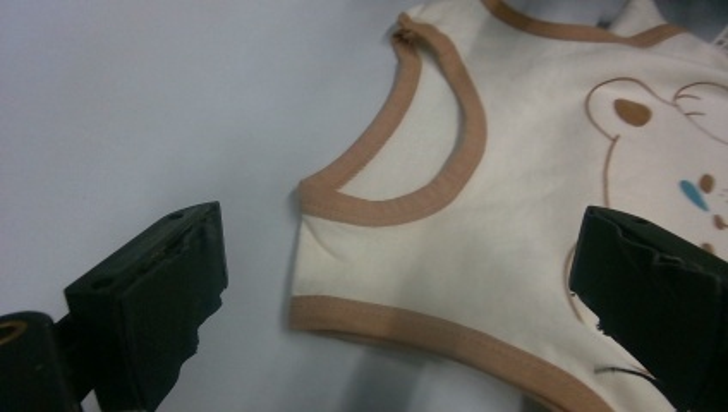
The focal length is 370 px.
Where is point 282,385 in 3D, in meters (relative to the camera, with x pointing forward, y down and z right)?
(0.128, 0.062, -0.028)

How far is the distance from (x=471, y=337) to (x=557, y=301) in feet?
0.133

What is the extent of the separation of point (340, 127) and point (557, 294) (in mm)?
118

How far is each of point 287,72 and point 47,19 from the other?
121 millimetres

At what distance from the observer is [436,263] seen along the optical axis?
0.154 meters

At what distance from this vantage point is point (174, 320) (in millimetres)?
72

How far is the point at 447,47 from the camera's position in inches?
8.01

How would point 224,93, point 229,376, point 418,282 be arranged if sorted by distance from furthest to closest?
point 224,93 > point 418,282 > point 229,376

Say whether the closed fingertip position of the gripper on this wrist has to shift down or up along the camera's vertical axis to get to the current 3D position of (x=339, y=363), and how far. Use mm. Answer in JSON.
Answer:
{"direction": "down", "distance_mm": 49}

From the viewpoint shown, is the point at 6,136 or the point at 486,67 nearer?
the point at 6,136

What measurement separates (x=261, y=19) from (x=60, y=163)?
12.1cm

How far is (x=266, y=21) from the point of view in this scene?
8.00 inches

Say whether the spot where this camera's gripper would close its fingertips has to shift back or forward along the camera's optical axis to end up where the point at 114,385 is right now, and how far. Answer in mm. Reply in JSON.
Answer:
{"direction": "back", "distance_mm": 52}

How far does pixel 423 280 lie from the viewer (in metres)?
0.151

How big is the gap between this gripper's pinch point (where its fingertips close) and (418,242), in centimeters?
4.7

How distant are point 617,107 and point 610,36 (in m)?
0.048

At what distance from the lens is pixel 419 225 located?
16.1 cm

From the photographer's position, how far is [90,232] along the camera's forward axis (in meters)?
0.143

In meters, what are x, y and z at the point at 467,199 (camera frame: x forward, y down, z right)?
(0.169, -0.003, 0.047)

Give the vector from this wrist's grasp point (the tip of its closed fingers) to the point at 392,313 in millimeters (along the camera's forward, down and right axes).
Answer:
(25, 32, 1)

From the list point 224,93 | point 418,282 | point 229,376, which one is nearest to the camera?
point 229,376

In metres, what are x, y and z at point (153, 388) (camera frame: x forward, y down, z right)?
(0.067, 0.033, -0.038)

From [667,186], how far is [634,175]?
0.046 feet

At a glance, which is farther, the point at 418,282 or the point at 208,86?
the point at 208,86

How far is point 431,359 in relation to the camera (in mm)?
138

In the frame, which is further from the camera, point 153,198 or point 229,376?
point 153,198

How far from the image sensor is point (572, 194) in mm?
177
